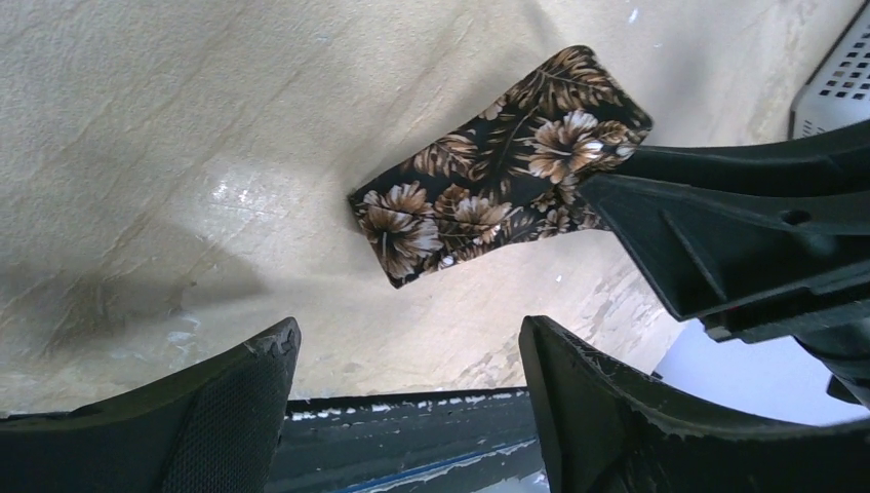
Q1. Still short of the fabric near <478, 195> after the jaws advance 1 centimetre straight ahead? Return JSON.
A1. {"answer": true}

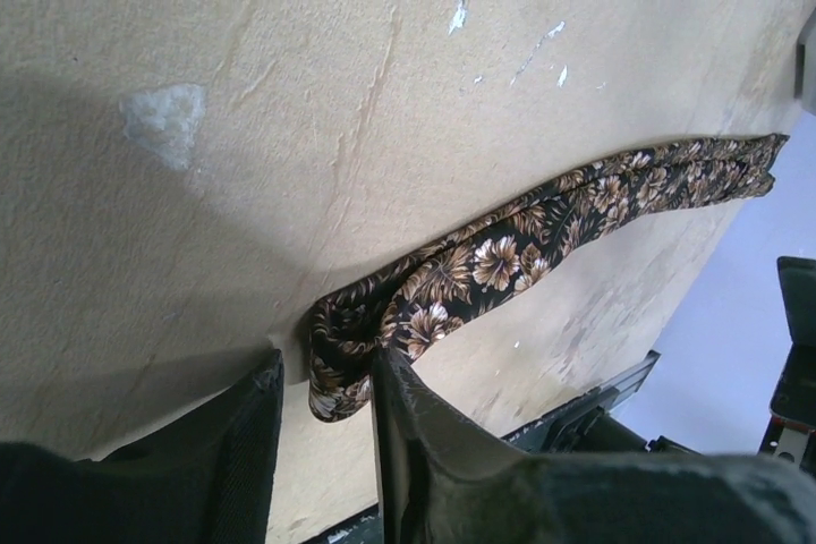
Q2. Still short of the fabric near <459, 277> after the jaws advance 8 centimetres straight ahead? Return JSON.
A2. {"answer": false}

